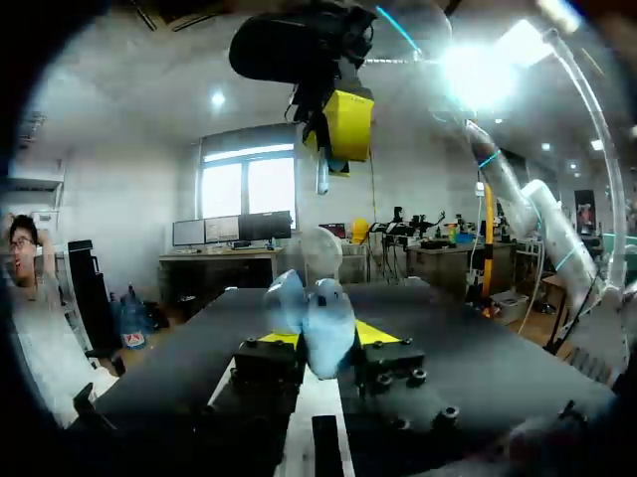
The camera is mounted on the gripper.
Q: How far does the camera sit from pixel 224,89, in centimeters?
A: roughly 170.6 cm
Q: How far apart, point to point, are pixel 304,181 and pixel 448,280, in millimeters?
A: roughly 2178 mm
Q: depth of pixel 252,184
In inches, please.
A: roughly 111.0 in
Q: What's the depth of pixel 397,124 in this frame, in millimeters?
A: roughly 2661 mm
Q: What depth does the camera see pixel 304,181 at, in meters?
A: roughly 2.780 m
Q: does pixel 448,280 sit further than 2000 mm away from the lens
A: no
